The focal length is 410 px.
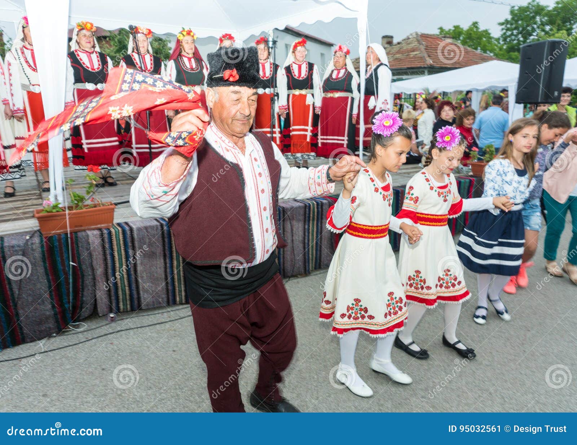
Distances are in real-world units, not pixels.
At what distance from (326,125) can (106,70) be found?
3.33 metres

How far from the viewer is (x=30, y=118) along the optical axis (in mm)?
5156

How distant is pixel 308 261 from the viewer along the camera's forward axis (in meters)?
4.06

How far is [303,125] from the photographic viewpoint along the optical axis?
664 cm

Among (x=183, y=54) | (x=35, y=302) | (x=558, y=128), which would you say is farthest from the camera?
(x=183, y=54)

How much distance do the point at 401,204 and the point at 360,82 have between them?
258cm

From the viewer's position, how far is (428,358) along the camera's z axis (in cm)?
277

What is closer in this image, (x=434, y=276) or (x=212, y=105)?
(x=212, y=105)

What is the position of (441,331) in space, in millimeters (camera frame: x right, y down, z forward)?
(1166, 832, 3143)

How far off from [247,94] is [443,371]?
6.90ft

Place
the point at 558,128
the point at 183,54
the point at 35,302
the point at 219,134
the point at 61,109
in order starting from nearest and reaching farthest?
the point at 219,134, the point at 35,302, the point at 61,109, the point at 558,128, the point at 183,54

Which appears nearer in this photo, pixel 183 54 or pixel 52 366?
pixel 52 366

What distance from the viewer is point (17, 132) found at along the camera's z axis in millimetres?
5215

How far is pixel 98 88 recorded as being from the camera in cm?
528

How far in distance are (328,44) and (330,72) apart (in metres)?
20.0

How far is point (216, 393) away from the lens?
6.01ft

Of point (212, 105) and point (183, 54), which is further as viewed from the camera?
point (183, 54)

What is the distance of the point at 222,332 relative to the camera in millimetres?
1775

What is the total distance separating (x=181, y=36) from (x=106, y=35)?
54.5 feet

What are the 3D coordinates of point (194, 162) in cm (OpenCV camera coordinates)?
(-36, -23, 156)

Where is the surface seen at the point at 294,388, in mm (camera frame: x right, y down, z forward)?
(37, 987, 2449)

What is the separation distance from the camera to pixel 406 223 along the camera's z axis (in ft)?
8.04

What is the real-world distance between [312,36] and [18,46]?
19.7 metres
